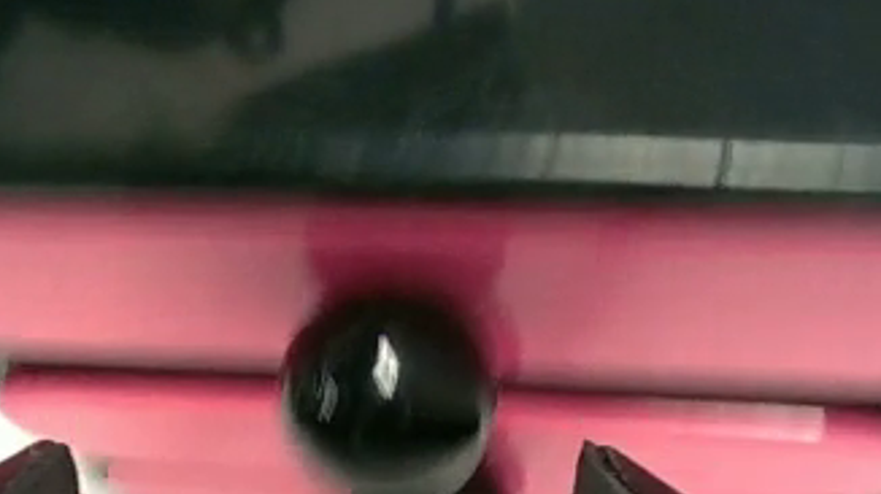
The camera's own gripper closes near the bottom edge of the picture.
how far r the fingers from the round black knob at (387,390)
Roughly is fine. -> 18 mm
